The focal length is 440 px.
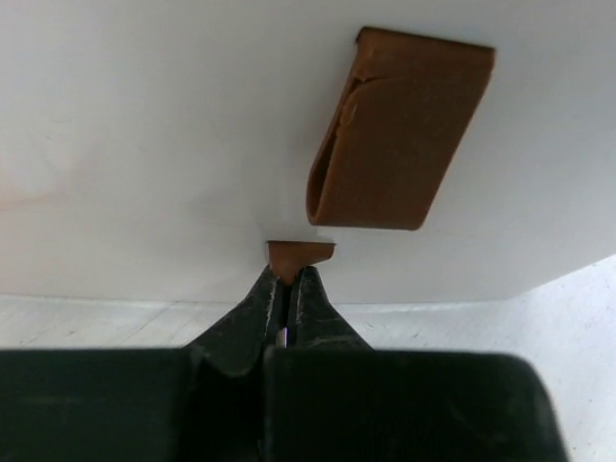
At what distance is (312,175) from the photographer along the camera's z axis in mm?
82

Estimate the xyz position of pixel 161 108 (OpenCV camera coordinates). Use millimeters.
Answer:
(-25, -21, 76)

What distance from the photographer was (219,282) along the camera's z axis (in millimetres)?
156

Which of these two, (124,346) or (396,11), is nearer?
(396,11)

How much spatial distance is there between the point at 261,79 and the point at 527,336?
0.185 meters

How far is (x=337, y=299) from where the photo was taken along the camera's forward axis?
0.180m

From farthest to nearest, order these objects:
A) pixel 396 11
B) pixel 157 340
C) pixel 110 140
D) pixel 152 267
pixel 157 340
pixel 152 267
pixel 110 140
pixel 396 11

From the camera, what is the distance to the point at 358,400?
1.25 inches

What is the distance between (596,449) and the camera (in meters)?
0.188

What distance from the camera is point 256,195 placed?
10.3cm

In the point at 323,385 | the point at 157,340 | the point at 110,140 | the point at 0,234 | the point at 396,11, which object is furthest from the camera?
the point at 157,340

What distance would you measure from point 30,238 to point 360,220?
0.305 ft

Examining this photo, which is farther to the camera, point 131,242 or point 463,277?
point 463,277

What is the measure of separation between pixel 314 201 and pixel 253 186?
0.072 ft

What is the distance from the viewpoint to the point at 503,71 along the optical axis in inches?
2.84

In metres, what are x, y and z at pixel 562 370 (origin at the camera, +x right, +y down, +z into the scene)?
(0.116, 0.063, 0.199)

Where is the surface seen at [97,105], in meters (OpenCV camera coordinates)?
(-0.036, -0.022, 0.075)

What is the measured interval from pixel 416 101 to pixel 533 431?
0.050 metres

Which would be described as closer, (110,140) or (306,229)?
(110,140)

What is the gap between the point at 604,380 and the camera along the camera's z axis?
202mm

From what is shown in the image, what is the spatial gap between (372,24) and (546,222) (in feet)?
0.311

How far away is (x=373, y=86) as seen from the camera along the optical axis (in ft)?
0.215

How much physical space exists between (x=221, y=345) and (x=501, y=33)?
2.72 inches
